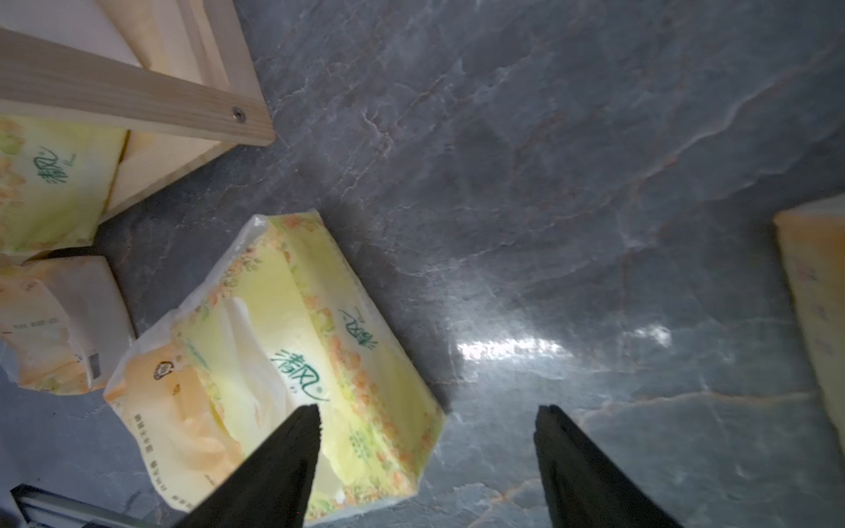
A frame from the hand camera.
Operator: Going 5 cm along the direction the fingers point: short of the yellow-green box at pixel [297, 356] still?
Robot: No
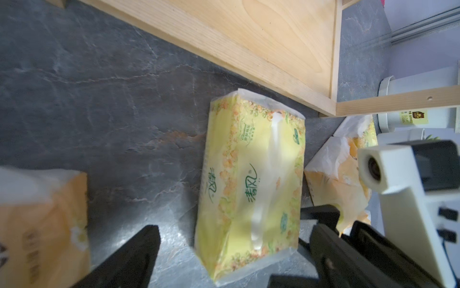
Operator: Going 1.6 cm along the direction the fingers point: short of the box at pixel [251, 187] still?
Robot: Yes
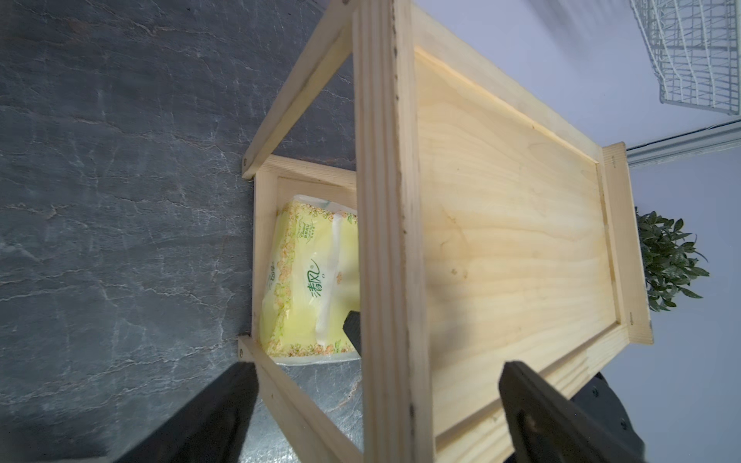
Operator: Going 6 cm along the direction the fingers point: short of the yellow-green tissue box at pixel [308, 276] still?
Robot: Yes
